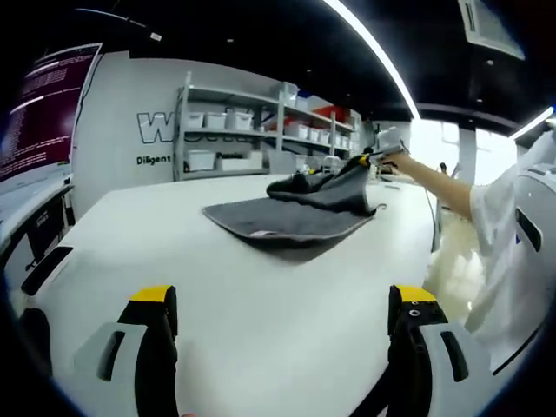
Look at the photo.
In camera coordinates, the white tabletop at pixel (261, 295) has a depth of 0.18 m.
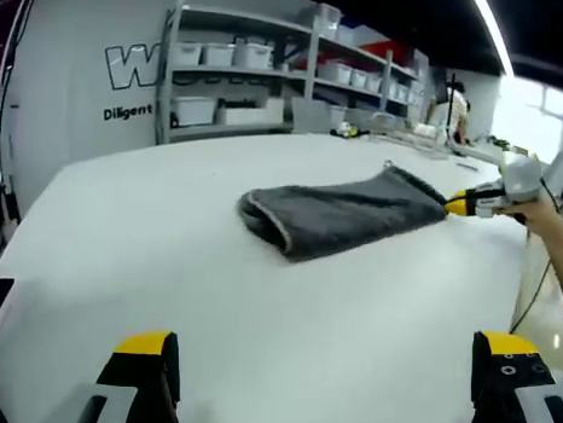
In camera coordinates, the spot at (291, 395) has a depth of 0.13 m.
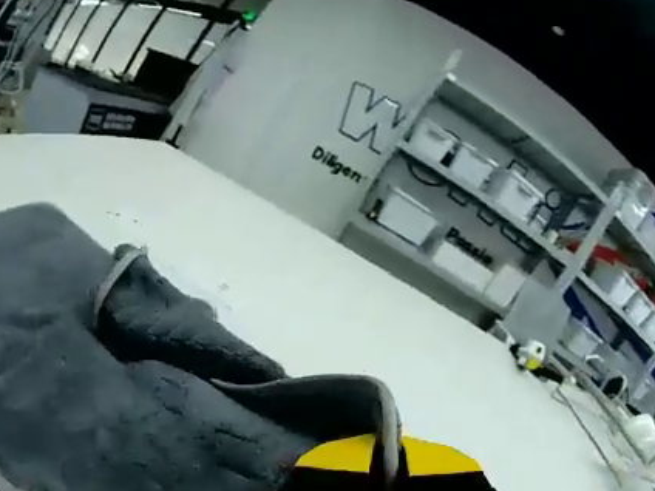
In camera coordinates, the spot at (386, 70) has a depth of 2.43 m.
